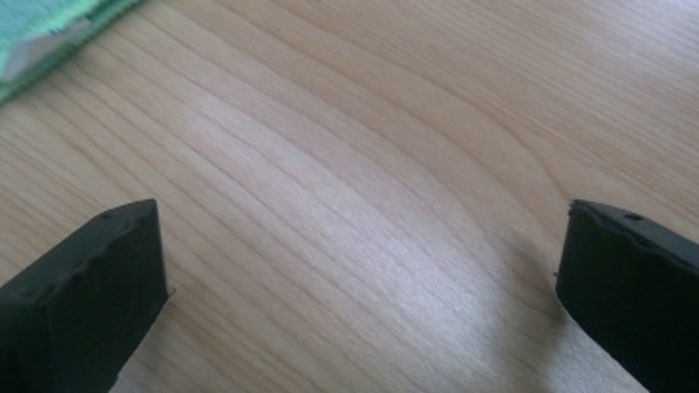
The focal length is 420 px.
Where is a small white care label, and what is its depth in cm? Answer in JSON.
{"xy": [35, 48], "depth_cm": 12.1}
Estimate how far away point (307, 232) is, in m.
0.11
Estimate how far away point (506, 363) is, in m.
0.10
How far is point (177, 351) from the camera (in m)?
0.10
